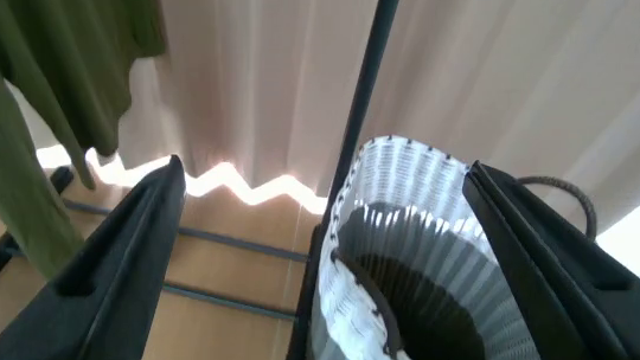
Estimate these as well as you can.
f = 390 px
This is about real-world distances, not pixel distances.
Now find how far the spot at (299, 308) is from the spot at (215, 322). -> 18.8 centimeters.
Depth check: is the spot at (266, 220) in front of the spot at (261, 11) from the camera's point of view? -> No.
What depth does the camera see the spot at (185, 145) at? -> 103.4 centimeters.
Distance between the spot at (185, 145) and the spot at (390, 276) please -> 63.5 centimeters.
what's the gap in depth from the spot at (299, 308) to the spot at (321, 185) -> 23.0 centimeters.
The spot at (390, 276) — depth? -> 87.6 centimeters.
